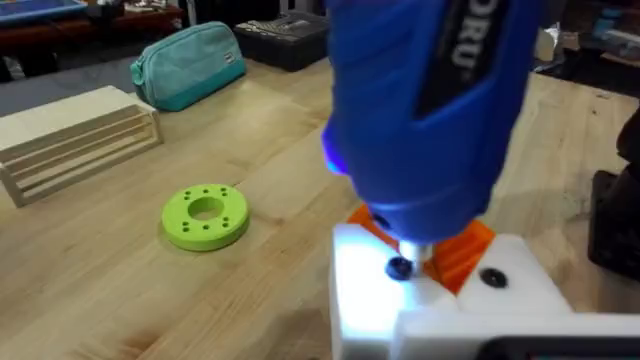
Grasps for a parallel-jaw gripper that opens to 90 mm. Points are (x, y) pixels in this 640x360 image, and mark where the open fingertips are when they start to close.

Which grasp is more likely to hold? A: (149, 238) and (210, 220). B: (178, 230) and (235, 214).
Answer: A

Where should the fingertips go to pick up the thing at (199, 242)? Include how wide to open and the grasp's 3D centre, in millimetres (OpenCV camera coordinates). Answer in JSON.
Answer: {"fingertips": [[153, 237], [206, 219]], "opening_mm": 54, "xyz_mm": [-142, 46, 381]}

